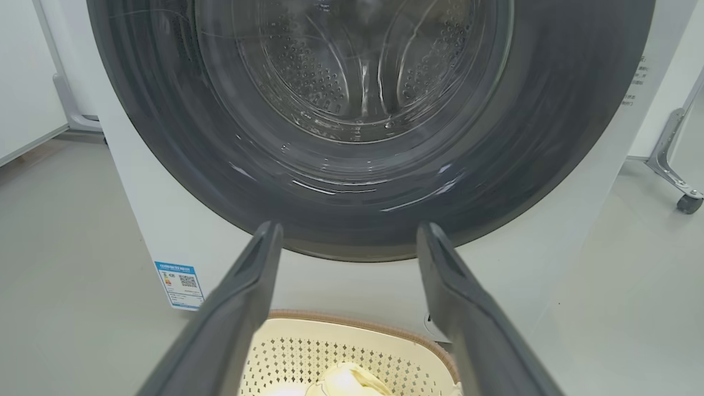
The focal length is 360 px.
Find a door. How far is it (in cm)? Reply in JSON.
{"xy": [572, 74], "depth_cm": 28.8}
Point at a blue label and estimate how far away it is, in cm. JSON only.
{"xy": [179, 282], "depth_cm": 54.7}
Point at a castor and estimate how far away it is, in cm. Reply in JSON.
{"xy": [692, 205], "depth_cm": 90.0}
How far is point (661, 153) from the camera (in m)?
1.009
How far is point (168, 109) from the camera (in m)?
0.362
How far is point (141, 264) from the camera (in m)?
0.713
